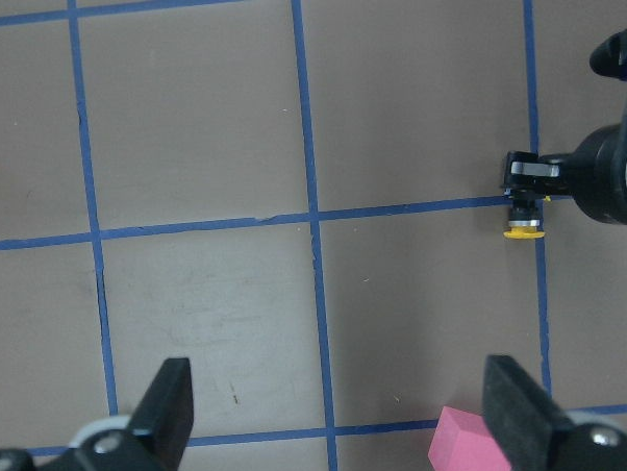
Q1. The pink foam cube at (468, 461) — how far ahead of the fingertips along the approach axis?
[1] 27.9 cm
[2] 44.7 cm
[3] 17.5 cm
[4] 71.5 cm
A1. 1

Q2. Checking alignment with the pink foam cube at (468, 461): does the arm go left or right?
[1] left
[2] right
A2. 2

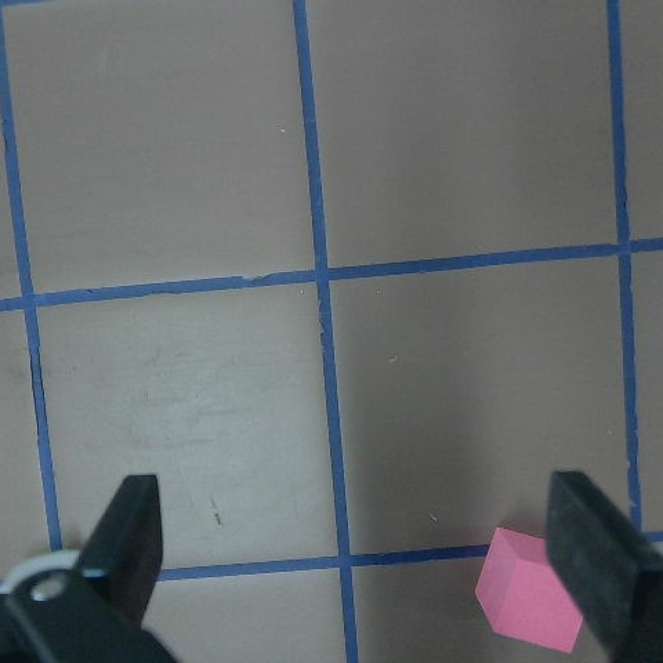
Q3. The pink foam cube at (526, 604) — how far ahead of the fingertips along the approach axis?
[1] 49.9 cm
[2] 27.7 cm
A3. 2

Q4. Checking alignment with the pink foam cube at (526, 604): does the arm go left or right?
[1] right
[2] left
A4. 1

